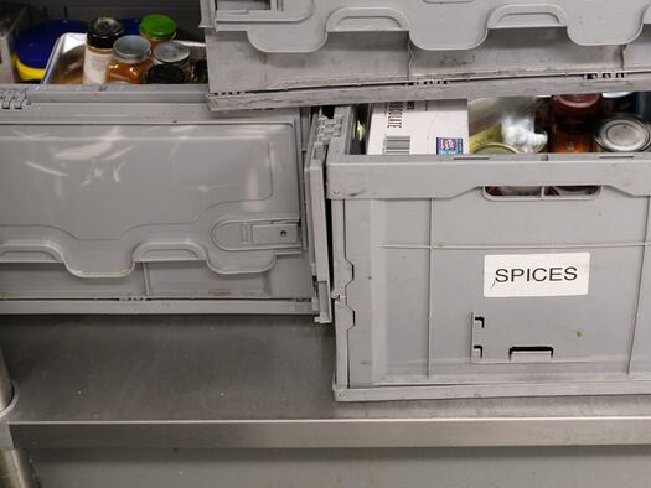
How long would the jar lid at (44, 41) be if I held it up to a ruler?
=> I'd guess 0.09 metres.
